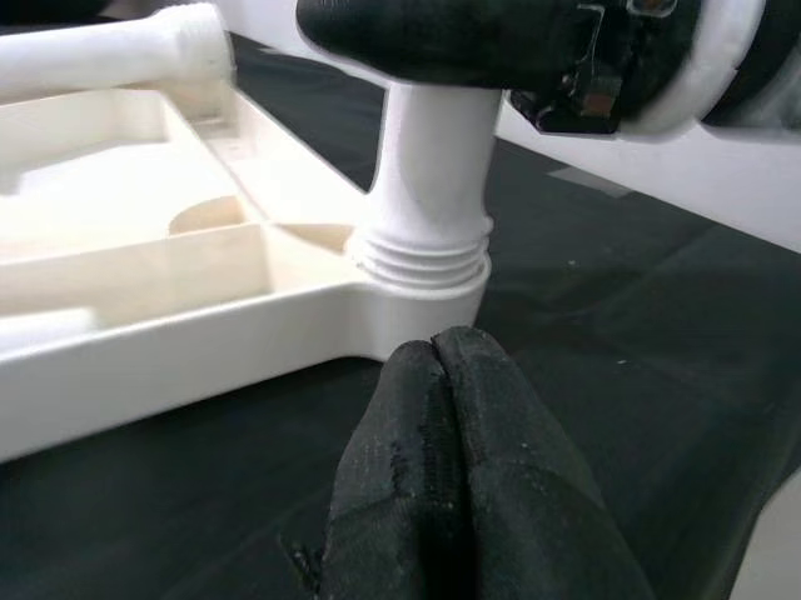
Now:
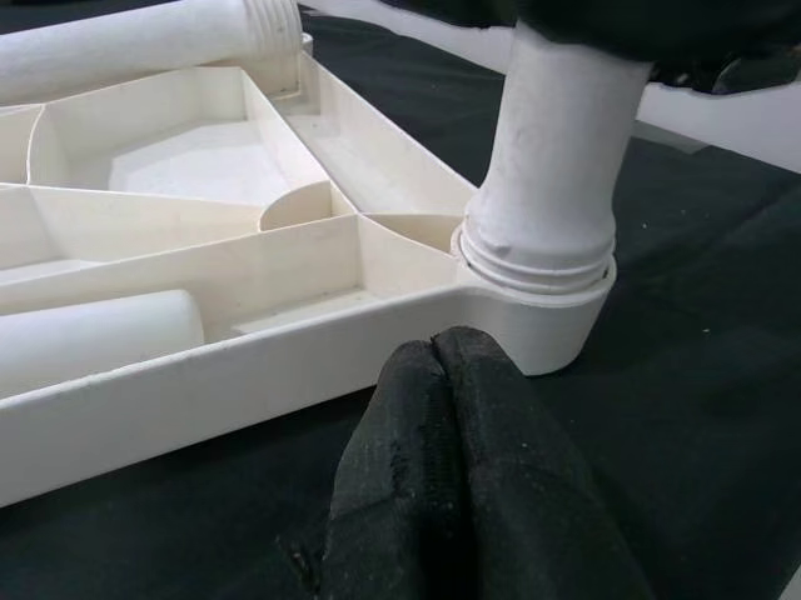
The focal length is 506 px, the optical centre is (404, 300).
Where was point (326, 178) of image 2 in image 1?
[235, 192]
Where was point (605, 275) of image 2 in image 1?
[479, 272]
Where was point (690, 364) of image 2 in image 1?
[562, 356]
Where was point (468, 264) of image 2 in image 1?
[358, 264]
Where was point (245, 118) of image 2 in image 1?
[163, 139]
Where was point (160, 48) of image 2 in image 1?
[80, 69]
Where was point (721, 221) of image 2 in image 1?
[602, 240]
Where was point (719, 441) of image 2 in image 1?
[579, 419]
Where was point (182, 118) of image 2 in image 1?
[101, 137]
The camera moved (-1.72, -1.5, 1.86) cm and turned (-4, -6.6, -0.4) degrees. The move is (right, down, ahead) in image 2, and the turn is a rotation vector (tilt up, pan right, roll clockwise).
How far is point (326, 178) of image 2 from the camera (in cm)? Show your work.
In image 1: (235, 192)
Lens distortion: small
Corrected for the turn = (235, 192) rotated by (4, 6.6, 0.4) degrees = (296, 157)
Shift in x = 296 - 326 = -30 px
Pixels from centre = 296 - 404 = -108 px
Depth = (focal length * move right - pixels from centre * move ahead) / shift = (506 * (-1.72) - (-108) * 1.86) / (-30) = (-870.32 - (-200.88)) / (-30) = -669.44 / (-30) = 22.3 cm
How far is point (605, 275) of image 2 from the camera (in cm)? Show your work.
In image 1: (479, 272)
Lens distortion: small
Corrected for the turn = (479, 272) rotated by (4, 6.6, 0.4) degrees = (541, 236)
Shift in x = 541 - 605 = -64 px
Pixels from centre = 541 - 404 = 137 px
Depth = (focal length * move right - pixels from centre * move ahead) / shift = (506 * (-1.72) - 137 * 1.86) / (-64) = (-870.32 - 254.82) / (-64) = -1125.14 / (-64) = 17.6 cm
